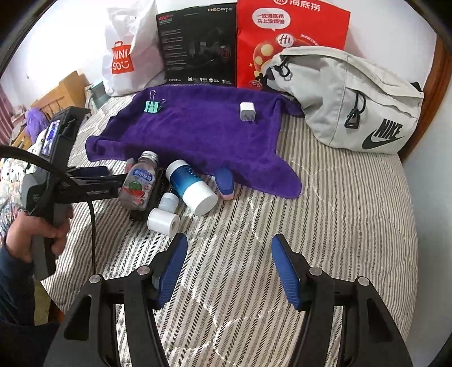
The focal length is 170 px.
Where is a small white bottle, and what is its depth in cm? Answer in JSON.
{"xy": [168, 201], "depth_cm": 20.8}
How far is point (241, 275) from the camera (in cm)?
18.0
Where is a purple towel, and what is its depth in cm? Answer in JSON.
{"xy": [197, 132], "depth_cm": 29.4}
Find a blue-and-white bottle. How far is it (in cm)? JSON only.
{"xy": [191, 186], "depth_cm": 20.2}
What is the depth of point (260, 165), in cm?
21.2
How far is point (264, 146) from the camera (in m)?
0.273
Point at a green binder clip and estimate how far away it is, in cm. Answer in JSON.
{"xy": [152, 105], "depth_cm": 32.8}
